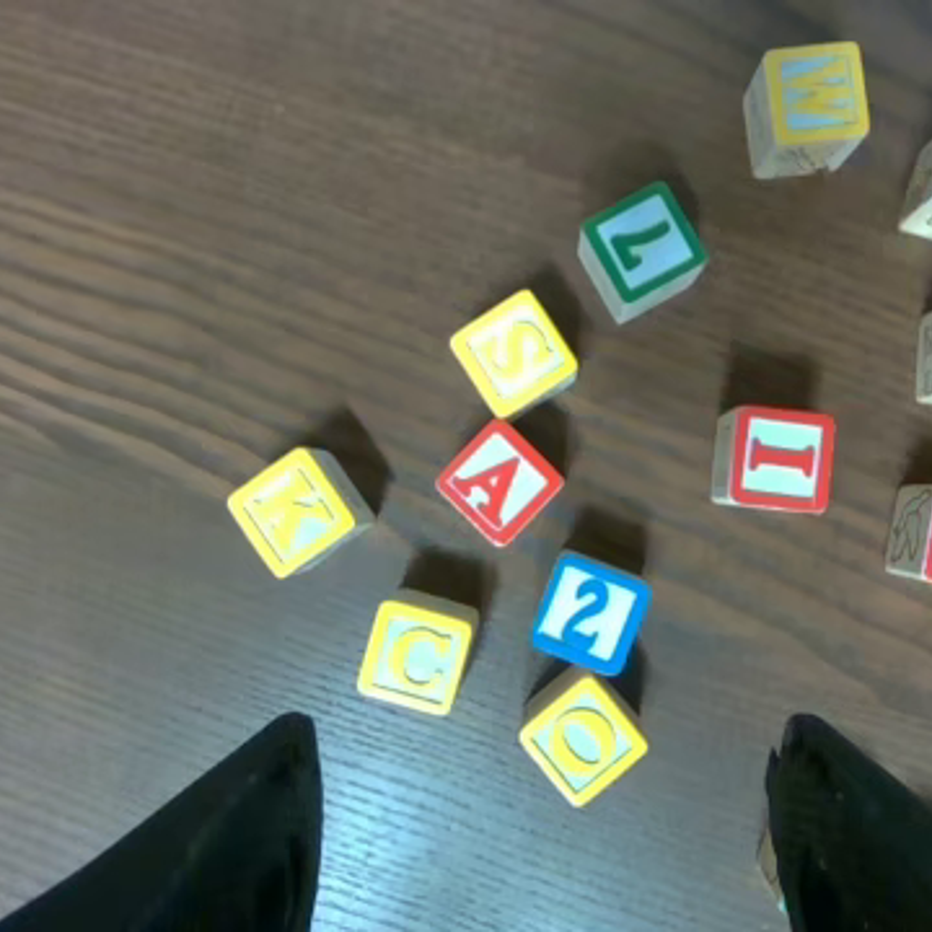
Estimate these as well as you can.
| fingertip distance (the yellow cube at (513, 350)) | 7.0 in. |
